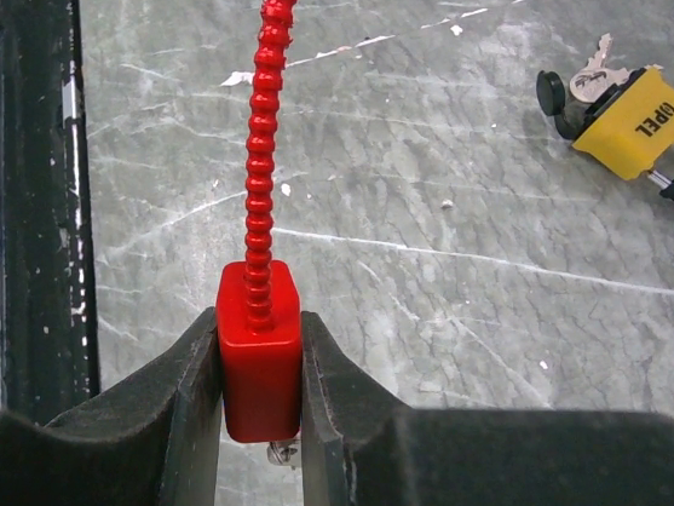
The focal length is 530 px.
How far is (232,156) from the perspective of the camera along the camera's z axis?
13.12 inches

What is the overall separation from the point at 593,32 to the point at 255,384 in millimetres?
304

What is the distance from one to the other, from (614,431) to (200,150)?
330mm

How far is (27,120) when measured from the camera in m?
0.36

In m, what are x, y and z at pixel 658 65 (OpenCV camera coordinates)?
(0.175, -0.102, 0.306)

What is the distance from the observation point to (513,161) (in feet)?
1.01

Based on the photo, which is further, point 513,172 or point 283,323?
point 513,172

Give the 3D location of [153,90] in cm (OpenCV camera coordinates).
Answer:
(-12.8, -11.3, 35.4)

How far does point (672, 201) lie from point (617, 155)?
4.1 cm

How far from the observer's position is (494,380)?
0.923ft

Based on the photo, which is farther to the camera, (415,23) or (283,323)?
(415,23)

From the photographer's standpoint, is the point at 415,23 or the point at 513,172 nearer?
the point at 513,172

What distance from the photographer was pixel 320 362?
10.3cm

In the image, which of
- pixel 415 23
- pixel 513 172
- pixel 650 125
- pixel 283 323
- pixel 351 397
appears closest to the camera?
pixel 351 397

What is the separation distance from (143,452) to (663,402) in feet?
0.92

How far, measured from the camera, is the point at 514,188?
0.995ft

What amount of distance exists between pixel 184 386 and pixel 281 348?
27mm

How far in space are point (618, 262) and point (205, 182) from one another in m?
0.24

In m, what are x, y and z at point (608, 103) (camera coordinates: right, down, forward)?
(0.134, -0.074, 0.276)

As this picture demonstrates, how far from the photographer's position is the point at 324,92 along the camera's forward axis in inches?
13.14

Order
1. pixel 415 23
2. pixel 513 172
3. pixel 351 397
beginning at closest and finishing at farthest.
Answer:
1. pixel 351 397
2. pixel 513 172
3. pixel 415 23

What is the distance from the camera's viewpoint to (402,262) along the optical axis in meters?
0.30

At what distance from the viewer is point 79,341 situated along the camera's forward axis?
31.8 cm
